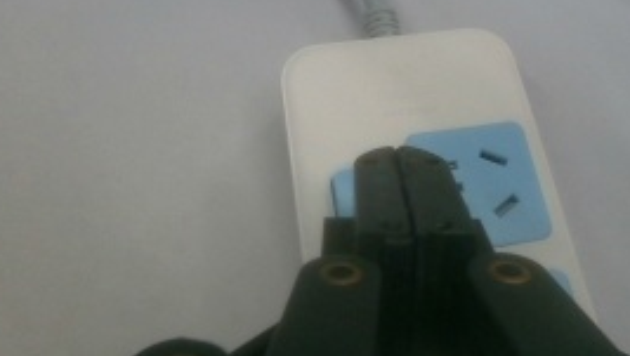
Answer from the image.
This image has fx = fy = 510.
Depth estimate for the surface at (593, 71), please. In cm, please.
17.9 cm.

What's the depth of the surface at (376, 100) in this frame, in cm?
14.5 cm.

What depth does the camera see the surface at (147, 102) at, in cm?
17.9 cm.

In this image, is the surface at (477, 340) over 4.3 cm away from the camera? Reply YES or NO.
YES.

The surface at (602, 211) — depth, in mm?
163 mm.

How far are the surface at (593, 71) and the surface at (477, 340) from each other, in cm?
15.0 cm.

